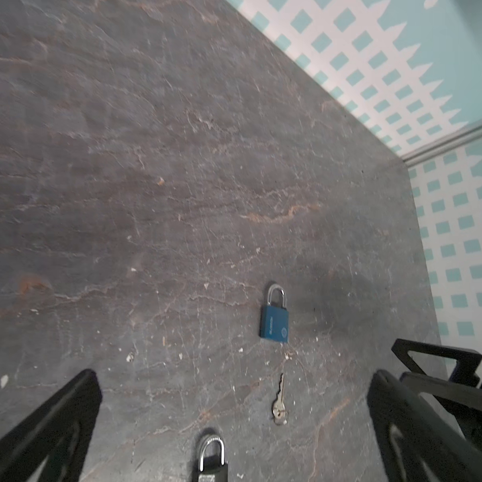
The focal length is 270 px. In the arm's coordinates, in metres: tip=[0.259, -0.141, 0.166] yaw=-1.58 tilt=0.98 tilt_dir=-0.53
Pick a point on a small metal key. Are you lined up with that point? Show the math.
Small metal key: at (279, 410)
Going straight down, the gripper lands at: (108, 358)
Offset right in the image ≈ 0.191 m
Offset up in the image ≈ -0.058 m
Image right, in the arm's axes = (cos(yaw), sin(yaw)) = (cos(-1.58), sin(-1.58)) = (-0.009, -1.000)
Image up, in the arm's axes = (-sin(yaw), cos(yaw)) = (1.000, -0.009)
Move = offset right · image right + offset up · image up = 0.191 · (-0.009, -1.000) + (-0.058) · (1.000, -0.009) = (-0.060, -0.190) m
Target = tip + move = (0.259, -0.141) + (-0.060, -0.190) = (0.199, -0.331) m
Distance to move = √((-0.060)² + (-0.190)²) = 0.199 m
Lined up (within 0.02 m)? 0.199 ≥ 0.02, so no
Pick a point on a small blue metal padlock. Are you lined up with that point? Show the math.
Small blue metal padlock: at (274, 325)
Going straight down, the gripper lands at: (108, 358)
Offset right in the image ≈ 0.173 m
Offset up in the image ≈ 0.027 m
Image right, in the arm's axes = (cos(yaw), sin(yaw)) = (cos(-1.58), sin(-1.58)) = (-0.009, -1.000)
Image up, in the arm's axes = (-sin(yaw), cos(yaw)) = (1.000, -0.009)
Move = offset right · image right + offset up · image up = 0.173 · (-0.009, -1.000) + 0.027 · (1.000, -0.009) = (0.025, -0.173) m
Target = tip + move = (0.259, -0.141) + (0.025, -0.173) = (0.284, -0.314) m
Distance to move = √(0.025² + (-0.173)²) = 0.175 m
Lined up (within 0.02 m)? 0.175 ≥ 0.02, so no
